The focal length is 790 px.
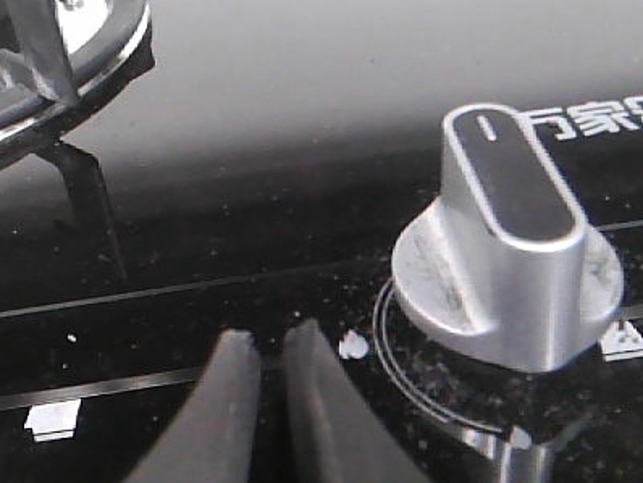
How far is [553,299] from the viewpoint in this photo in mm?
144

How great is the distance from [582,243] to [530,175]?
0.017 metres

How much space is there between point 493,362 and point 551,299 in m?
0.020

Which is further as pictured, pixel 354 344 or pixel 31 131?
pixel 31 131

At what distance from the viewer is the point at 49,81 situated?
239mm

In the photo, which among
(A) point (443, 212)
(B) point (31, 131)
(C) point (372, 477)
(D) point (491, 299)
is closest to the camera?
(C) point (372, 477)

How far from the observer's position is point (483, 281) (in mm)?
150

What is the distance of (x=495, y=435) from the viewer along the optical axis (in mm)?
156

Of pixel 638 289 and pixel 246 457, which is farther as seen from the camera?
pixel 638 289

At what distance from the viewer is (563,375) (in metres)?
0.166

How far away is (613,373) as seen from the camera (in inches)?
6.52

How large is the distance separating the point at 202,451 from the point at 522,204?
0.082 metres

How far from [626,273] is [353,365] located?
2.62 inches

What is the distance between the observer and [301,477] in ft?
0.294

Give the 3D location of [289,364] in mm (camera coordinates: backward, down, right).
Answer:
(-102, 15, -4)

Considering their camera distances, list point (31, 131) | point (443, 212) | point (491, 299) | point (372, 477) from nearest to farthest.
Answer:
point (372, 477) → point (491, 299) → point (443, 212) → point (31, 131)

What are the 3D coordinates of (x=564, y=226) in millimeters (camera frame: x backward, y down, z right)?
(-139, -3, 41)

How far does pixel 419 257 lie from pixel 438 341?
0.060 ft

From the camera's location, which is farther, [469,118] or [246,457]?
[469,118]

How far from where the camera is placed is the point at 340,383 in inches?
3.86

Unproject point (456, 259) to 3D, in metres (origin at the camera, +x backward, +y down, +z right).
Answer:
(-0.161, 0.003, 0.027)

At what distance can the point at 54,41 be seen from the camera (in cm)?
22.7

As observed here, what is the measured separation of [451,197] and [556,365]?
0.121ft
